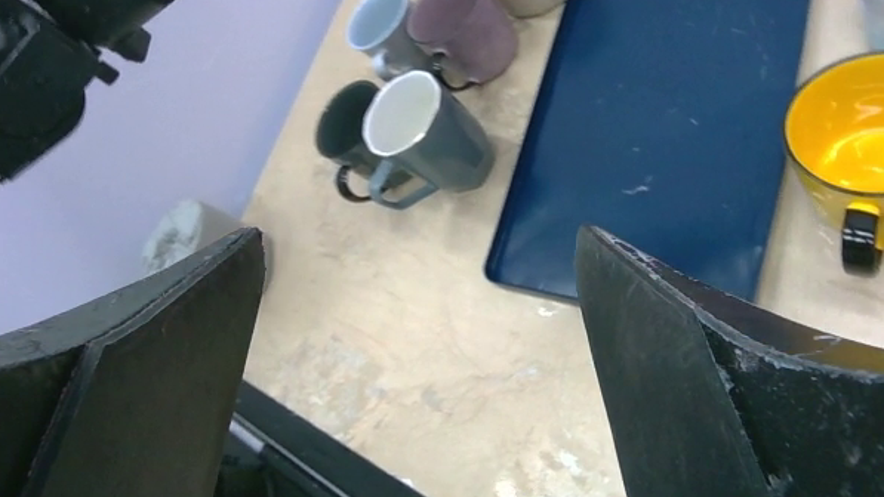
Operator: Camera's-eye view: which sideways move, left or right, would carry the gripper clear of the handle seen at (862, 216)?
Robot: left
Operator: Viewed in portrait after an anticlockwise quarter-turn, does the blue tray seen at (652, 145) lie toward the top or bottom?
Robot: top
